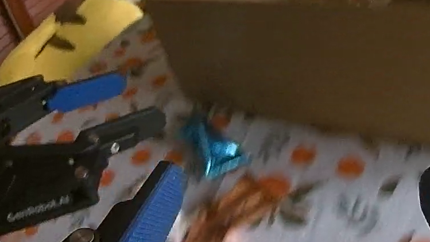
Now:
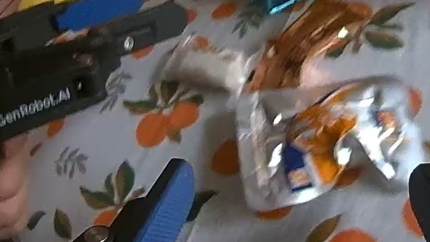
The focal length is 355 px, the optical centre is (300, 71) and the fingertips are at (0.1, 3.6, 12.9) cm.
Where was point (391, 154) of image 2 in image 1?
out of view
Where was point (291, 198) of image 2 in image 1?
out of view
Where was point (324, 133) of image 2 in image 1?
out of view
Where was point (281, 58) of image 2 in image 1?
[210, 223]
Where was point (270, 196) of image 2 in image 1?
out of view
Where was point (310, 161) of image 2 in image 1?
out of view
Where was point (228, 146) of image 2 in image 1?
out of view
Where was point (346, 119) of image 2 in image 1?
out of view
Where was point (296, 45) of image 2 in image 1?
[223, 215]
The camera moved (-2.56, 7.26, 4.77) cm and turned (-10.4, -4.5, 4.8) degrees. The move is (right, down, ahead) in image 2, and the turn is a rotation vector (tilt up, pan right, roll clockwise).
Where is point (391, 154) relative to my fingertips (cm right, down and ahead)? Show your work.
Same point in image 1: out of view, so can't triangulate
Estimated depth ≈ 13.8 cm
Right of the camera ≈ 3.7 cm
Down from the camera ≈ 3.4 cm
From the fingertips = (right, down, depth) − fingertips = (3.7, 3.4, 13.8) − (0.1, 3.6, 12.9) = (3.6, -0.2, 0.9) cm
Between the fingers? maybe
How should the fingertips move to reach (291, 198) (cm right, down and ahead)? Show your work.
Same point in image 1: out of view, so can't triangulate
Estimated depth ≈ 12.9 cm
Right of the camera ≈ -0.3 cm
Down from the camera ≈ 4.9 cm
From the fingertips = (right, down, depth) − fingertips = (-0.3, 4.9, 12.9) − (0.1, 3.6, 12.9) = (-0.4, 1.3, 0.0) cm
Between the fingers? maybe
